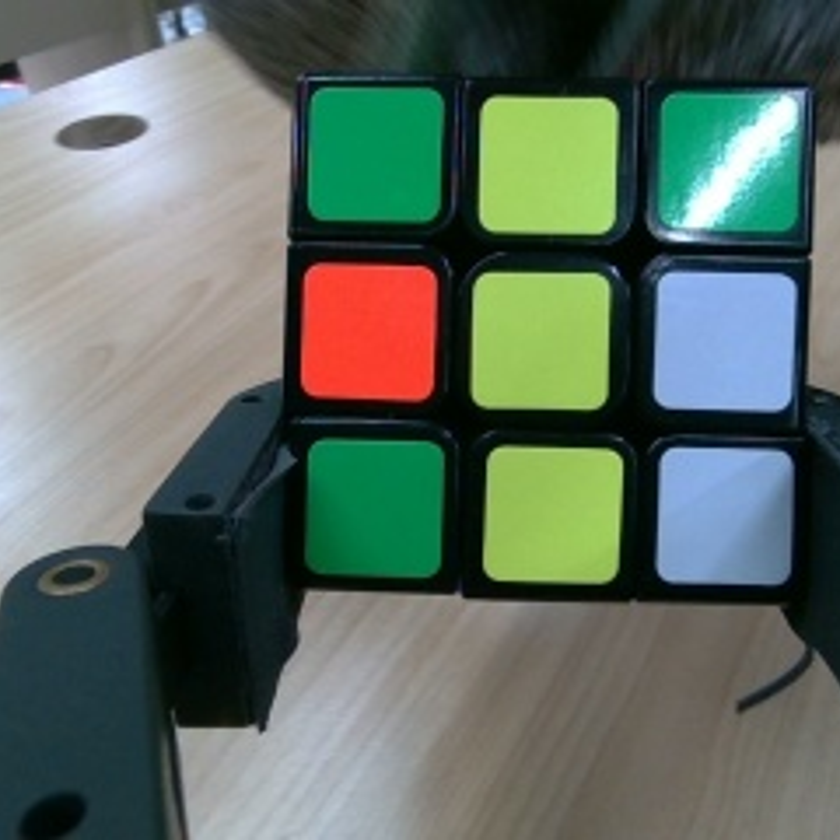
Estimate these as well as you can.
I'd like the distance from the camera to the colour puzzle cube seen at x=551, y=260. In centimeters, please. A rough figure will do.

Close to 9 cm.

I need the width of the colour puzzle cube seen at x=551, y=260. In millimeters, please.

Maybe 59 mm.

